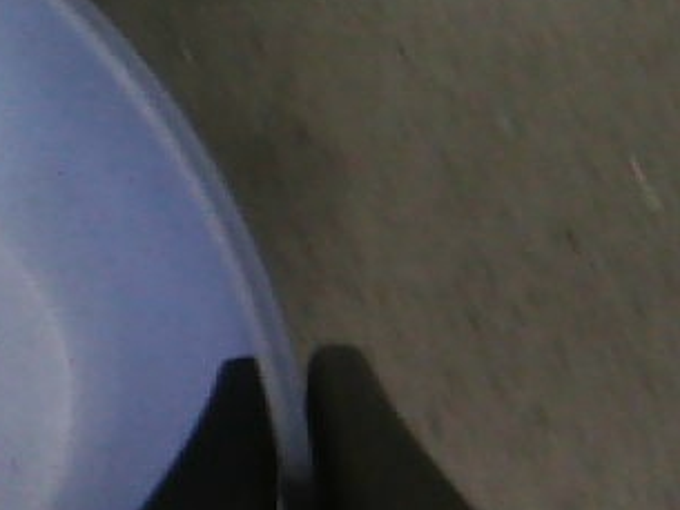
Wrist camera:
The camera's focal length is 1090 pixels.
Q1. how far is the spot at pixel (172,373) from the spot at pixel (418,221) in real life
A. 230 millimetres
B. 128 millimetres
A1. A

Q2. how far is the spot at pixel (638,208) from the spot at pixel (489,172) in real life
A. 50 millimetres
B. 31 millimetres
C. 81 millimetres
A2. A

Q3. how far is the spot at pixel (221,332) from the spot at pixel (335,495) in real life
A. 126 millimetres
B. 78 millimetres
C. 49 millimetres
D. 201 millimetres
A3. C

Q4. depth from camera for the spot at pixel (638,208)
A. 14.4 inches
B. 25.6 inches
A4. A

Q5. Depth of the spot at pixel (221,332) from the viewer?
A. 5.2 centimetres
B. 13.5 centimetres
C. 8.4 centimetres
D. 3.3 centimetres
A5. B

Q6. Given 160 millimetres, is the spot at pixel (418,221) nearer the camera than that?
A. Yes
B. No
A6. B

